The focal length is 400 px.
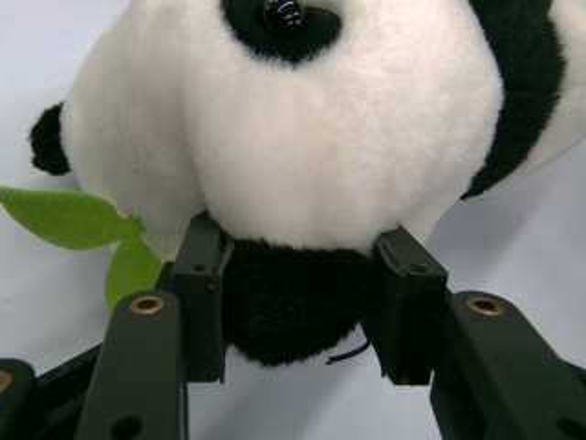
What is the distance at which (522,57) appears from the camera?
0.410ft

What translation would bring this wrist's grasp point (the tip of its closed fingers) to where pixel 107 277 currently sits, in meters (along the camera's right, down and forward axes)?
(-0.060, 0.011, 0.010)

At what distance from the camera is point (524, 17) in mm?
123

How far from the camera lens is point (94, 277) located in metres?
0.142

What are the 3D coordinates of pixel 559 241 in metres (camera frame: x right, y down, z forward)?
(0.161, 0.013, 0.256)

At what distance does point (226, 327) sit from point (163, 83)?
0.182 ft

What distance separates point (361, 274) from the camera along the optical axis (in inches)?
3.44

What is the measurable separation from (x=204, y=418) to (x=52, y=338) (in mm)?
58

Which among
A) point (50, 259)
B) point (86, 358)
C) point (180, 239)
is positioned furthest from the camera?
point (50, 259)

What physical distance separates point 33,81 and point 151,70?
0.138 metres

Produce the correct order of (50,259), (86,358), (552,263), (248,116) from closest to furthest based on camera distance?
1. (86,358)
2. (248,116)
3. (50,259)
4. (552,263)

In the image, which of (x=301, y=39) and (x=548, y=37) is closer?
(x=301, y=39)

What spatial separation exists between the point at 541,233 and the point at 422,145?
20.6 cm

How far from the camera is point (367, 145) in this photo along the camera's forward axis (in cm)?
8.6

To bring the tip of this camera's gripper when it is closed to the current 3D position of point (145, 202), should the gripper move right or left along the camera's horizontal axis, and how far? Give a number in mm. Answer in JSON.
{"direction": "left", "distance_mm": 42}

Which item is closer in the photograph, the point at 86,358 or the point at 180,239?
the point at 86,358

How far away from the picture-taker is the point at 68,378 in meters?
0.062

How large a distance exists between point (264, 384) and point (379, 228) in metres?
0.083

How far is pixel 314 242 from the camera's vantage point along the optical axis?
0.290 feet

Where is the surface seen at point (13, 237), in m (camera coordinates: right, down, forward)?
(-0.104, 0.006, 0.139)

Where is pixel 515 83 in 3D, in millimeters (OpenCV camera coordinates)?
(66, -41, 125)

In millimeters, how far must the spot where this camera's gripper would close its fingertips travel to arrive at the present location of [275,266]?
29

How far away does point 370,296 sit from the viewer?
0.290 ft

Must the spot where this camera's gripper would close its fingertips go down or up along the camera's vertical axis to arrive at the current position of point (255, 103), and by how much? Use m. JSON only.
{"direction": "up", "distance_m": 0.036}

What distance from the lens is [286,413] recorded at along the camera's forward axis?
142 mm

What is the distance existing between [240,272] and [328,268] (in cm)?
1.9
